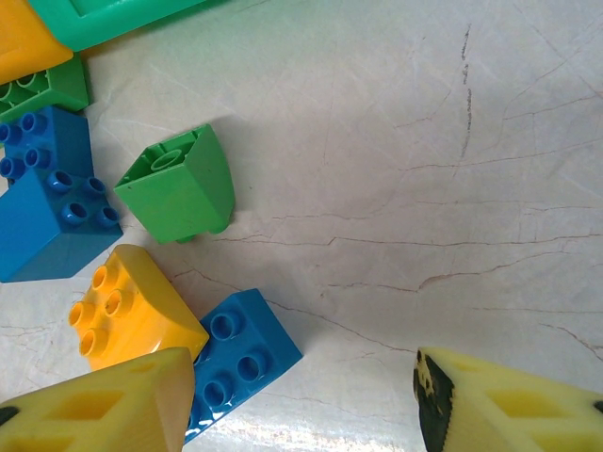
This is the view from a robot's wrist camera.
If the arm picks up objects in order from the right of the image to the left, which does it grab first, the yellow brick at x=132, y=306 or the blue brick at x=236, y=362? the blue brick
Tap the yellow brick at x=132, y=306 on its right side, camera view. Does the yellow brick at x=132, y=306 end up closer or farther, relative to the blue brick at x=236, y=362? farther
